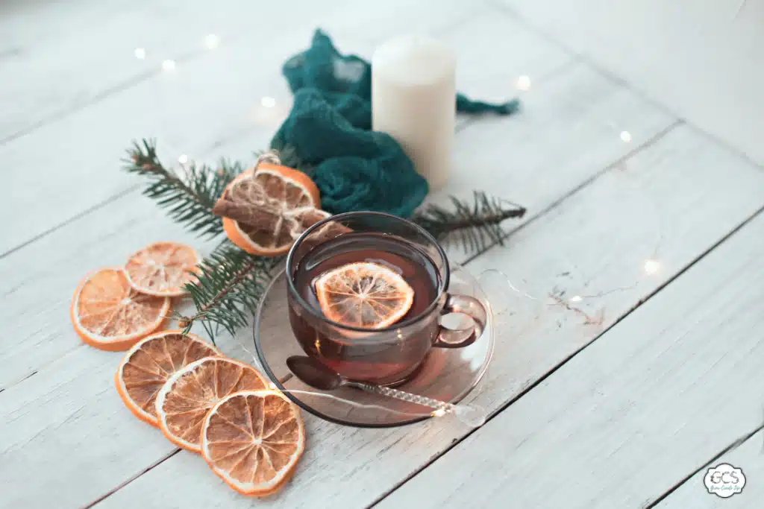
Q1. Does a 20 cm opening suffice to grasp the glass saucer across its width? Answer yes or no.
A1. yes

Q2. how wide is the glass teacup, more than 20 cm? Answer yes or no.
A2. no

Q3. real length of the white pillar candle? Reply in plain English.
A3. Around 11 cm long.

Q4. how wide would u say the white pillar candle is
Reply in plain English.
A4. Close to 6 cm.

Q5. I'm wondering how far the metal spoon at (337, 381) is from the teal cloth ribbon at (351, 133). Reply in plain English.
A5. Roughly 20 cm.

Q6. How far apart are the glass teacup at (393, 339) and the glass saucer at (364, 405) in real space, point to point? Reply in plain English.
A6. Close to 5 cm.

